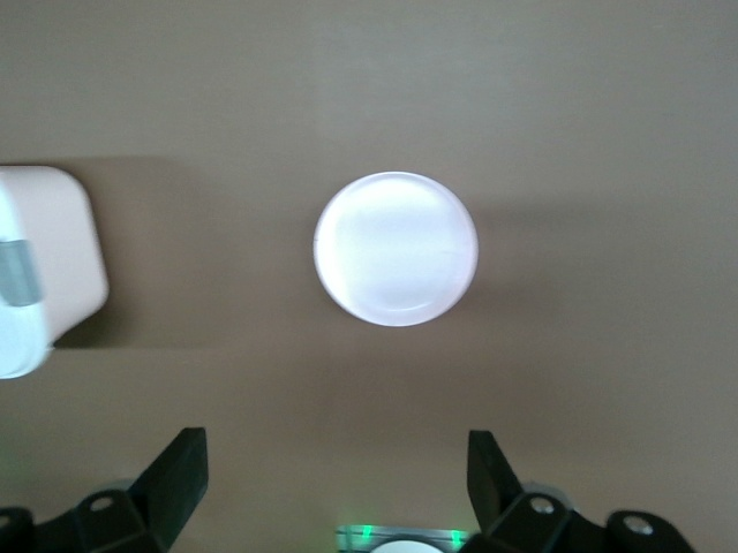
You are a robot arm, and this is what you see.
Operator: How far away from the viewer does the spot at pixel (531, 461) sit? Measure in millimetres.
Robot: 598 millimetres.
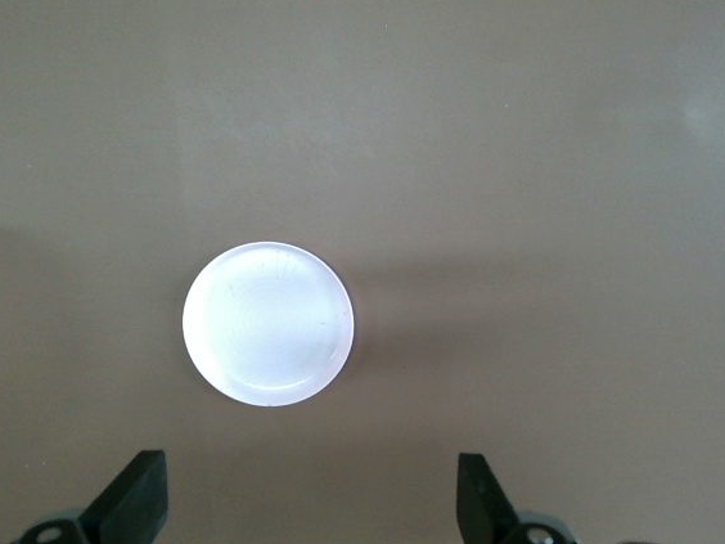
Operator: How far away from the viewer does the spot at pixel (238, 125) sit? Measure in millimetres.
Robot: 518 millimetres.
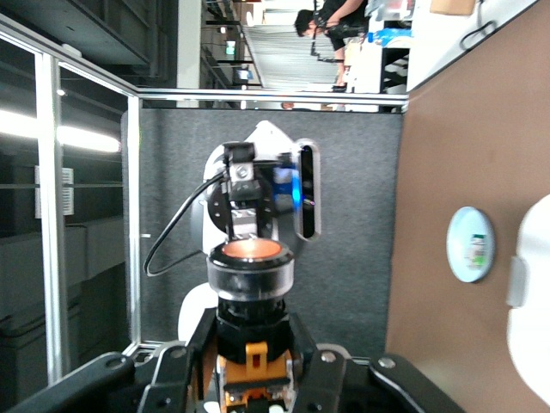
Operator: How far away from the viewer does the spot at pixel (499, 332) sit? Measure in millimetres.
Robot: 699 millimetres.
